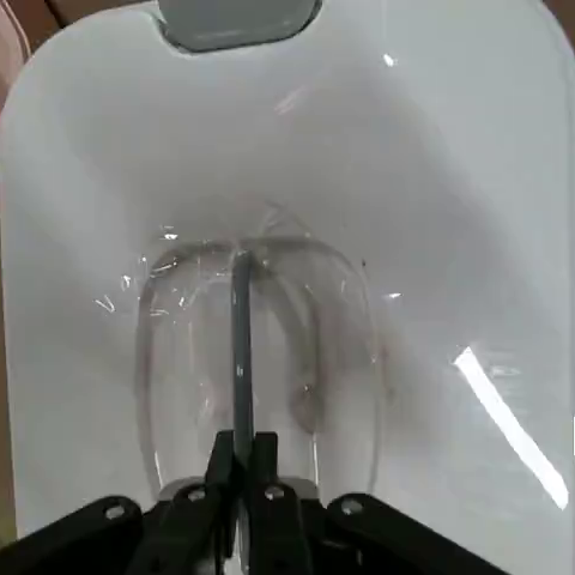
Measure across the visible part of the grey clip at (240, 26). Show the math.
Real size ~ 5.7 cm
Edges: (159, 26), (306, 26)
Size in the image = 306 - 159 = 147 px
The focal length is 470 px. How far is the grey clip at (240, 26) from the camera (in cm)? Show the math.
Distance from the camera = focal length * real size / size in the image = 470 * 5.7 / 147 = 18.2 cm
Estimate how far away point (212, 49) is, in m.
0.18
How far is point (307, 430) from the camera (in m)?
0.19
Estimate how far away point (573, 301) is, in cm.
16.4
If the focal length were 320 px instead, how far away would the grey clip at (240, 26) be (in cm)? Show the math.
Distance from the camera = focal length * real size / size in the image = 320 * 5.7 / 147 = 12.4 cm
